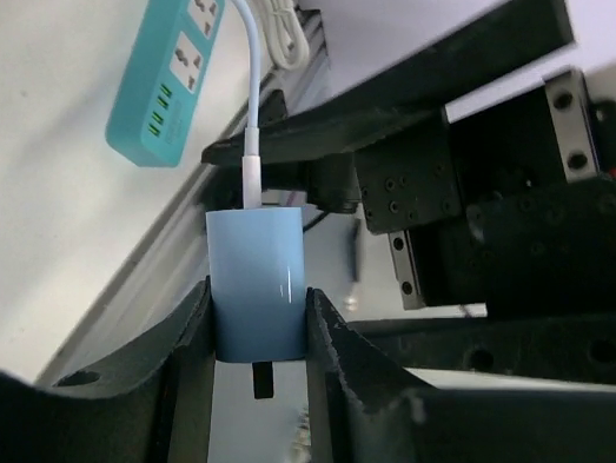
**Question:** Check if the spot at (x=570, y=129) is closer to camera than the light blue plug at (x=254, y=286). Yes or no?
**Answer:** no

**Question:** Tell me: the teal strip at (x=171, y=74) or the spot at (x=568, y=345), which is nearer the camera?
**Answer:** the spot at (x=568, y=345)

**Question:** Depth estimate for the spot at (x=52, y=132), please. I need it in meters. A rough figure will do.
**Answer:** about 0.27 m

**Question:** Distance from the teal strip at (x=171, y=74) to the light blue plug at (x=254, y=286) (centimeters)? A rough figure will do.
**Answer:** about 26 cm

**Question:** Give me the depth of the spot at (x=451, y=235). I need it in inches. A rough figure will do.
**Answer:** about 8 in

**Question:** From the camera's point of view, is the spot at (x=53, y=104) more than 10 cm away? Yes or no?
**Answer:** yes

